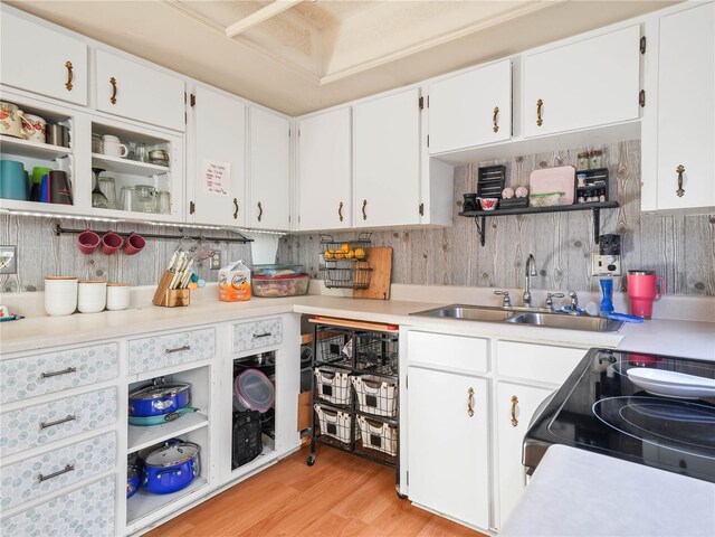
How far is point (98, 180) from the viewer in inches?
81.8

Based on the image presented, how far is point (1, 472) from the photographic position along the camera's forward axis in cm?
132

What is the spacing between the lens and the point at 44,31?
5.66 ft

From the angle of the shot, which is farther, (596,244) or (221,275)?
(221,275)

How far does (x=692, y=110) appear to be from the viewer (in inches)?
63.9

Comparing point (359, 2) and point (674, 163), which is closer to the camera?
point (674, 163)

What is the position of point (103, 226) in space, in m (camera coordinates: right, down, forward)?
(-1.36, -0.22, 2.20)

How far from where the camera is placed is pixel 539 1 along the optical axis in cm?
165

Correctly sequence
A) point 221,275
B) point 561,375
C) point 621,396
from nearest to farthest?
point 621,396
point 561,375
point 221,275

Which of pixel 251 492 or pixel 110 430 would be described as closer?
pixel 110 430

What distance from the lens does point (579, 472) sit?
505 mm

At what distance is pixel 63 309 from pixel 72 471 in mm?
760

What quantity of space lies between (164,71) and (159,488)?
81.2 inches

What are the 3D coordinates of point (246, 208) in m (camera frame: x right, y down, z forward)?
(-0.70, -0.38, 2.59)

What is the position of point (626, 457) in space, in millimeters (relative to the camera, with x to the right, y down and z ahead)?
(367, 257, 558)

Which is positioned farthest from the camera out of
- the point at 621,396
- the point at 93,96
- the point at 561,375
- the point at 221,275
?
the point at 221,275

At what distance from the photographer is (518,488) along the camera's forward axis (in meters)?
1.65

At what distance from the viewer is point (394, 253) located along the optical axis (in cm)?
276

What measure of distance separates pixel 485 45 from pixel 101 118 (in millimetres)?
1854

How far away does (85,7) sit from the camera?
168cm

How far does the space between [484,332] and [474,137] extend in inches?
40.6

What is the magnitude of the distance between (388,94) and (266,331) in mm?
1559

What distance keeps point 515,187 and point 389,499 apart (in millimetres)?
1789
